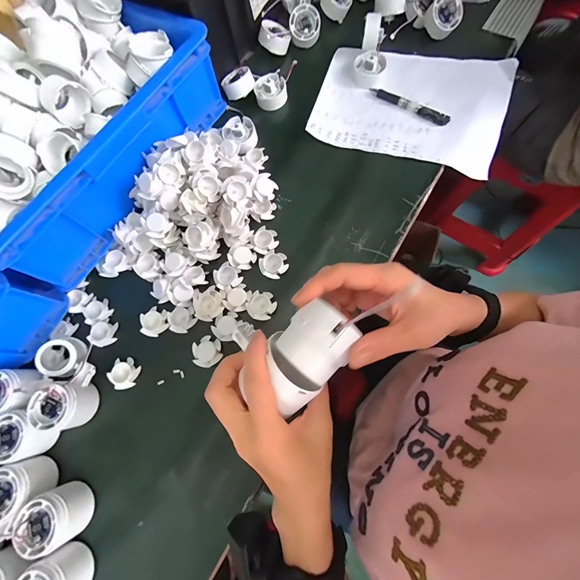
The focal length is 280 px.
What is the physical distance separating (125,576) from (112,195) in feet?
1.626

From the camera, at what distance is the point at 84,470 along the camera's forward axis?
1.169ft

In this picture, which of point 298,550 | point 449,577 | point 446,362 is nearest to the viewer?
point 449,577

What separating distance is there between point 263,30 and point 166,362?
57.1cm

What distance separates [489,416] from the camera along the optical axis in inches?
7.88

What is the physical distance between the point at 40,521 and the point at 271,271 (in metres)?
0.392

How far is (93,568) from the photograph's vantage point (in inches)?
12.96

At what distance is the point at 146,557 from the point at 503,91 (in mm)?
827

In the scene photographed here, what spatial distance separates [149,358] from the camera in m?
0.394

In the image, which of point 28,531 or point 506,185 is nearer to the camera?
point 28,531

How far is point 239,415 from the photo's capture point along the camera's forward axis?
20.5 centimetres

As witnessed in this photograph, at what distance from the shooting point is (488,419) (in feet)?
0.654

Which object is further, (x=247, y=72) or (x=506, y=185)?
(x=506, y=185)

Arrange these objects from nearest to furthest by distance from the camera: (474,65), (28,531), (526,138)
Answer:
(28,531)
(474,65)
(526,138)

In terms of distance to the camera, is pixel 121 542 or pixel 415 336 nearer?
pixel 415 336

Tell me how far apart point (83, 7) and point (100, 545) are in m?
0.718

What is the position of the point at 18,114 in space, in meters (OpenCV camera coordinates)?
(-0.332, -0.214, 0.340)

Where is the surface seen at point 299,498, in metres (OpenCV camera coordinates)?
(0.007, 0.155, 0.207)

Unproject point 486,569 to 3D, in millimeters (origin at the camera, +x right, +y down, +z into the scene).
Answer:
(109, 155, 155)

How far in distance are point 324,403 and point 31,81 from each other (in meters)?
0.535

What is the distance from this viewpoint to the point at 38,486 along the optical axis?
1.080ft

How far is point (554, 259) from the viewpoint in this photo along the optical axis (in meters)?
1.025

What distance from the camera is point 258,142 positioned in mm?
468
